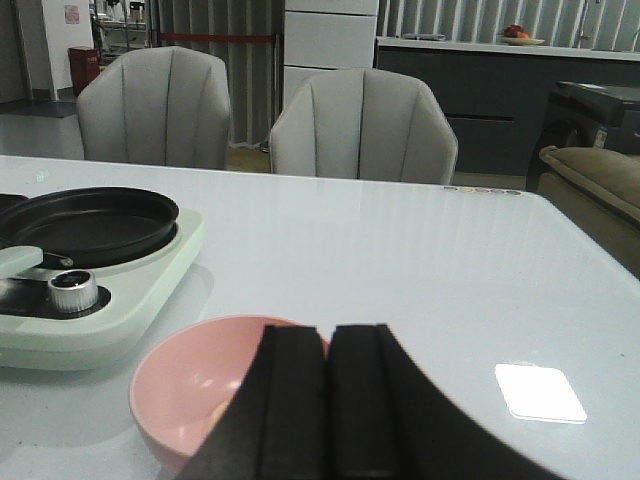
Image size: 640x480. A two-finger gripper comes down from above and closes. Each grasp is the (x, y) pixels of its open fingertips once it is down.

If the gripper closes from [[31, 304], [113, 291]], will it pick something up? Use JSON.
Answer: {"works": true}

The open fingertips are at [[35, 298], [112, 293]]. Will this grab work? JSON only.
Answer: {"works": true}

